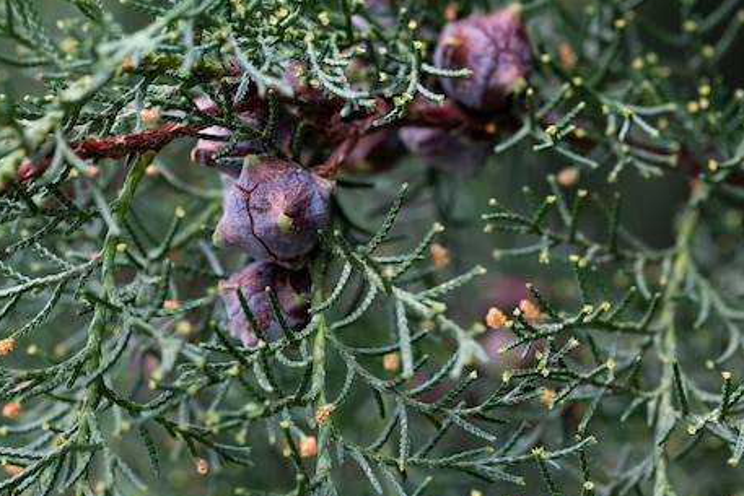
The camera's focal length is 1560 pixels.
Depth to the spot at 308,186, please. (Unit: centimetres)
27.5
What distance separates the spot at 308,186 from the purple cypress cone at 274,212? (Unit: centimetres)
0.9
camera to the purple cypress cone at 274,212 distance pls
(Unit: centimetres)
27.1
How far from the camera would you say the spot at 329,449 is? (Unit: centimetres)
27.7
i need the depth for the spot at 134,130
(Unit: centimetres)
27.3
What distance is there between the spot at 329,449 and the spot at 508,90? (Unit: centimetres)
8.3
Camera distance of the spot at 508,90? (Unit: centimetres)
31.0
